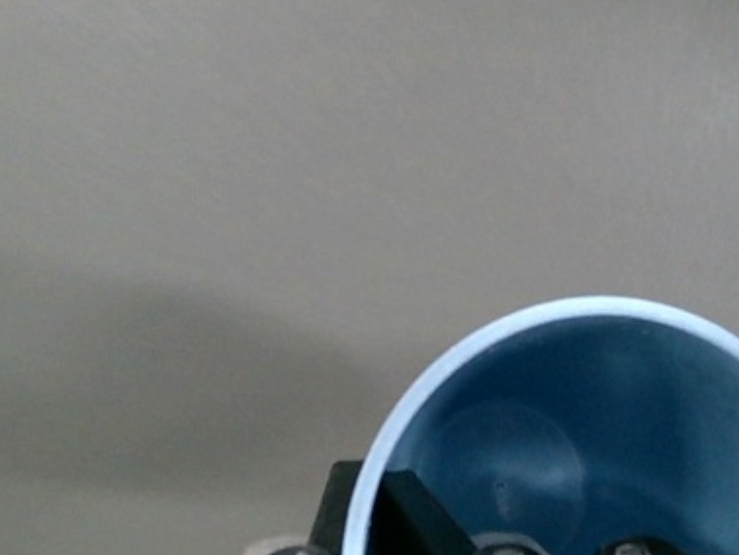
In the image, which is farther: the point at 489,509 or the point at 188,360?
the point at 188,360

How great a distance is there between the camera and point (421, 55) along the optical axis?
29.3 centimetres

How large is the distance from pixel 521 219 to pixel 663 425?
0.465 feet

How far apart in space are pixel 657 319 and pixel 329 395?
185mm

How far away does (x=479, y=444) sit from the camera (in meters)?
0.21

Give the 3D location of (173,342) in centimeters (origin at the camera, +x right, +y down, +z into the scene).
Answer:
(-7.6, 2.5, 30.5)

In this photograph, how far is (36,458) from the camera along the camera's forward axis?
1.014 feet

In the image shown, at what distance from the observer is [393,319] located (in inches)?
12.10

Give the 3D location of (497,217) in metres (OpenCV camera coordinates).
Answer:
(0.052, -0.024, 0.303)

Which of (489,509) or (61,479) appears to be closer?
(489,509)

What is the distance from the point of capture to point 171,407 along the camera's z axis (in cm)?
30.9

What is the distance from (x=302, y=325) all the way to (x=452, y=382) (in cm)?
14.4

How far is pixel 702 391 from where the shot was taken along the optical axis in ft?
0.52

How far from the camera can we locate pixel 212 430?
0.31m

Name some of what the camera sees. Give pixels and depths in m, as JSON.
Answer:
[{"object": "cup", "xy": [661, 442], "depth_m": 0.178}]

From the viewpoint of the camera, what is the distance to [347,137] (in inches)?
11.66

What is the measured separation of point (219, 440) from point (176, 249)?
7.9cm
